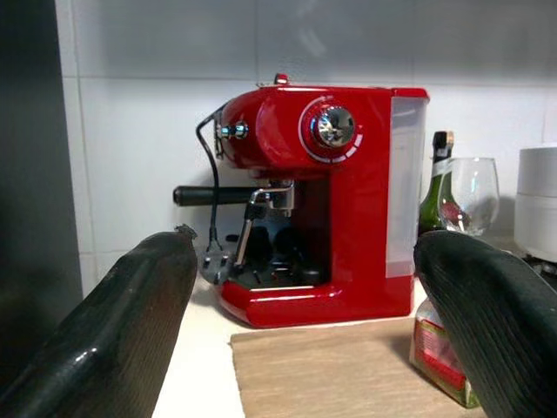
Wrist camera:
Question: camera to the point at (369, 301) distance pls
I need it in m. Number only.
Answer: 0.424

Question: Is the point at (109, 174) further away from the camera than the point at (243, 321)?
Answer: Yes.

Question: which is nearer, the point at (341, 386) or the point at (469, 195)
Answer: point at (341, 386)

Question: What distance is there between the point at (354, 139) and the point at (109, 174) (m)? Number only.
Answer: 0.404

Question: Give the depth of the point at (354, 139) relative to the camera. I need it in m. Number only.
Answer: 0.396

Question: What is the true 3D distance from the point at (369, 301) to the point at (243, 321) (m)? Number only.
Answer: 0.153

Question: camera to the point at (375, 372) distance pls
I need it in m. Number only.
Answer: 0.317

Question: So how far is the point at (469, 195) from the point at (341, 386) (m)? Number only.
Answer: 0.353

